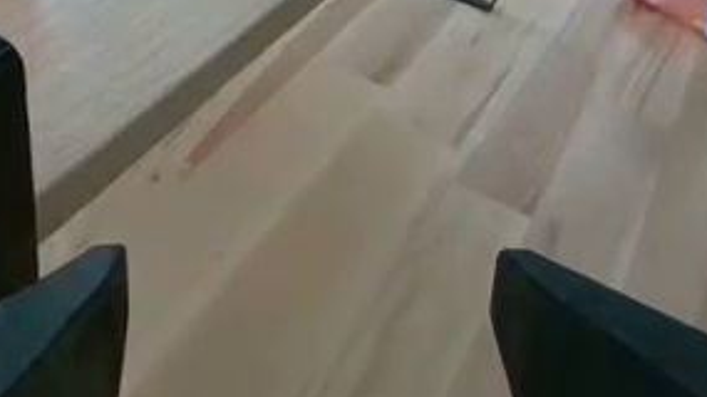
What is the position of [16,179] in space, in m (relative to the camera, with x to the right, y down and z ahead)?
(-0.049, -0.003, 0.112)

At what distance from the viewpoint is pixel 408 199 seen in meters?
0.361

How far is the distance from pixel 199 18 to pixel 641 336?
12.0 centimetres

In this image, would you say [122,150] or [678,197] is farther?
[678,197]

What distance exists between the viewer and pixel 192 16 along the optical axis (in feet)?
0.565

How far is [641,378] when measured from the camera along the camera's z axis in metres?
0.079

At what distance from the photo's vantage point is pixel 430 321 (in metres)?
0.314

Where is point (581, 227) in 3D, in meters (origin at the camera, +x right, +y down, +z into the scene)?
(0.099, 0.012, 0.372)

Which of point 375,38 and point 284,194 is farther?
point 375,38

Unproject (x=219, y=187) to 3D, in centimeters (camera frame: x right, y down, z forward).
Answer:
(-5.8, -0.5, 34.1)

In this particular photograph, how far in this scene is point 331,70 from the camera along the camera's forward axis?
1.371ft

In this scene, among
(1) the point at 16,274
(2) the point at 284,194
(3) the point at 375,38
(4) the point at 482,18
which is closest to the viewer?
(1) the point at 16,274

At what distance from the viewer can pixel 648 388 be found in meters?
0.078

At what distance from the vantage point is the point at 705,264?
1.218 feet

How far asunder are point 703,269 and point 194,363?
0.738 feet

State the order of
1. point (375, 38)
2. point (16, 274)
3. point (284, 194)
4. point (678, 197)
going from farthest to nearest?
point (375, 38) → point (678, 197) → point (284, 194) → point (16, 274)

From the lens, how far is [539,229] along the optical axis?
1.195 feet

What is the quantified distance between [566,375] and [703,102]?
1.369ft

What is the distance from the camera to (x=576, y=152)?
1.347 feet

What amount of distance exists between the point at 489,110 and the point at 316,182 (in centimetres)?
11.5

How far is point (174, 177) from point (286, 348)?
9.4 centimetres
